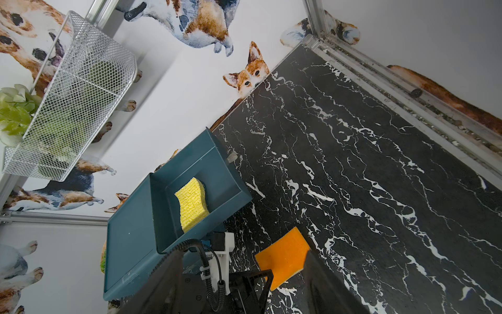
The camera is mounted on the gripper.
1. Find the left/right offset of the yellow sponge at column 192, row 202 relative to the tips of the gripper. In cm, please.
11.6 cm to the left to line up with the yellow sponge at column 192, row 202.
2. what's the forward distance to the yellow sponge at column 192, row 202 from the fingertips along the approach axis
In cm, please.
About 24.6 cm, forward only.
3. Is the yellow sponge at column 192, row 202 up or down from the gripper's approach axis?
To aim directly at the yellow sponge at column 192, row 202, the end effector must shift, in its own frame, down.
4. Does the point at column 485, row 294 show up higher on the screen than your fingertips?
No.
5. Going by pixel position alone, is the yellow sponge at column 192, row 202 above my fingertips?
Yes.
